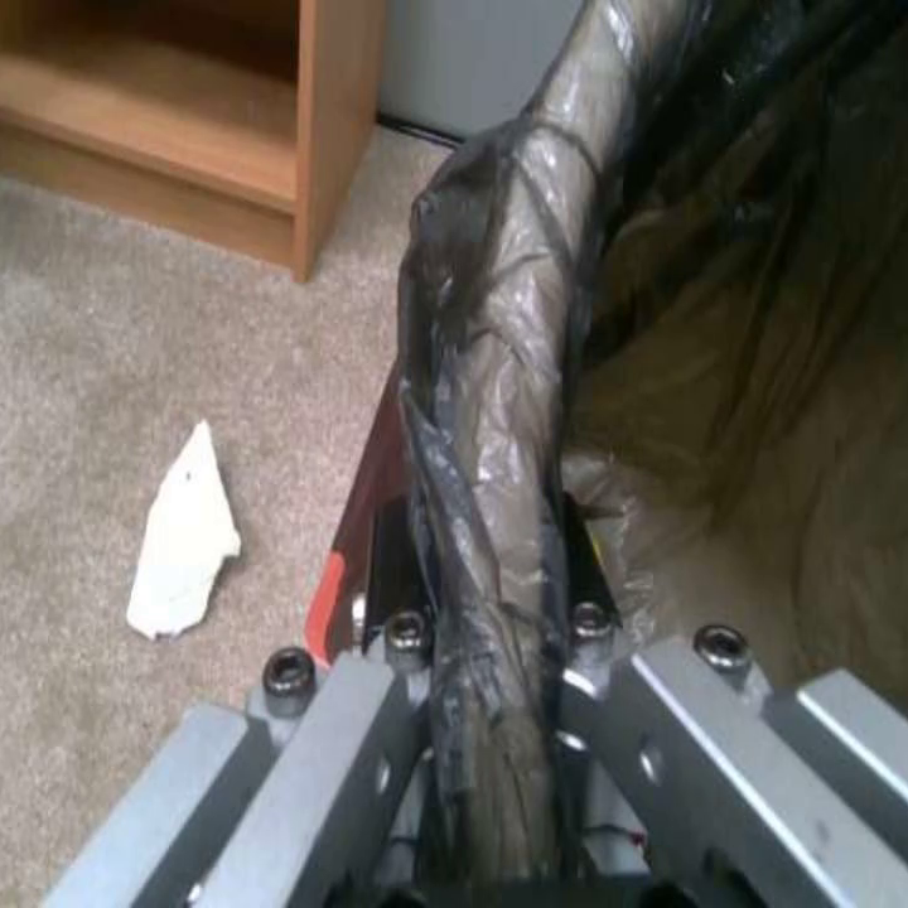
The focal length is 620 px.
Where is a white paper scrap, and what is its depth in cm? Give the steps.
Pixel: (180, 536)
Edges: (147, 522), (241, 544)
Apparent size = sqrt((241 - 147)^2 + (544 - 522)^2) = 97 px
Physical size: about 6.9 cm
Distance = focal length * physical size / apparent size = 620 * 6.9 / 97 = 44.1 cm
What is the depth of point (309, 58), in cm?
52.7
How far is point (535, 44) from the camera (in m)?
0.77
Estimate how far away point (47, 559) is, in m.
0.45
